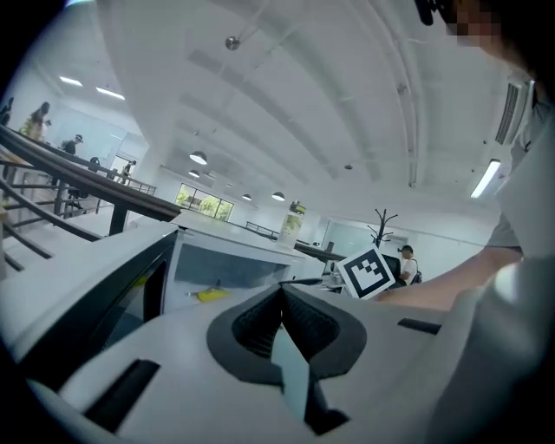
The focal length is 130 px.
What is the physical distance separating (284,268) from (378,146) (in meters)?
3.649

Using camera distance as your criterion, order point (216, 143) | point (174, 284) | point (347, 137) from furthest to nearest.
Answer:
point (216, 143), point (347, 137), point (174, 284)

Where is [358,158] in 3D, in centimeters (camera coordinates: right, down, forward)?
(222.1, -175.8, 313.6)

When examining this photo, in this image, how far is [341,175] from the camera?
4.323 m

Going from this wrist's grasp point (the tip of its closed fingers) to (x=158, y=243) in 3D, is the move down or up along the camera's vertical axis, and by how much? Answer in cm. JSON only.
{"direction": "up", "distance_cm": 3.0}

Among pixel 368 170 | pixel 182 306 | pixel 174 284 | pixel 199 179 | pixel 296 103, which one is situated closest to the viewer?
pixel 182 306

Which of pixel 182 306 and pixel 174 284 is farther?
pixel 174 284

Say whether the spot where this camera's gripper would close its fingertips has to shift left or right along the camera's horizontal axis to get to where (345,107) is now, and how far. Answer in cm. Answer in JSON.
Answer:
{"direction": "right", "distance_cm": 127.3}

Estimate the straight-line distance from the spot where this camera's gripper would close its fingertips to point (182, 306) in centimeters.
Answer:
33.2

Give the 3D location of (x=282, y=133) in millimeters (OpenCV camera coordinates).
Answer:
(91, -2478, 3285)

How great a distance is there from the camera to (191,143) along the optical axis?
4005 millimetres

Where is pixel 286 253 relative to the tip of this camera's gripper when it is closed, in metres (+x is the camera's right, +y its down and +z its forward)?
(0.012, 0.033, 0.230)

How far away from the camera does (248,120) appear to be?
10.006 feet

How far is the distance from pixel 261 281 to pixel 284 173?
5.322m

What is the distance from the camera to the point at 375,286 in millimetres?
142

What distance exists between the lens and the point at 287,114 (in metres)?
2.626

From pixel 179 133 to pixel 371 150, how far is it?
6.085 meters

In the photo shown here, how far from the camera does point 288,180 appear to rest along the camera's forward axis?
569.3 cm

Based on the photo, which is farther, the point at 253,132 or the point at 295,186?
the point at 295,186

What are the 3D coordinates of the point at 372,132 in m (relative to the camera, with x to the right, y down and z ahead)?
(2.009, -1.915, 2.146)

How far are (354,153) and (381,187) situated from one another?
5.455ft

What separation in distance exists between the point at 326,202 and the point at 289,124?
9.986ft

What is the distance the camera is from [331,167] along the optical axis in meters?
4.123

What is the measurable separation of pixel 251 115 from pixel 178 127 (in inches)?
108.01

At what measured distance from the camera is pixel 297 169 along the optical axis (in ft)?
16.046

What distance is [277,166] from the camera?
16.117 feet

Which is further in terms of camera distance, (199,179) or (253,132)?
(199,179)
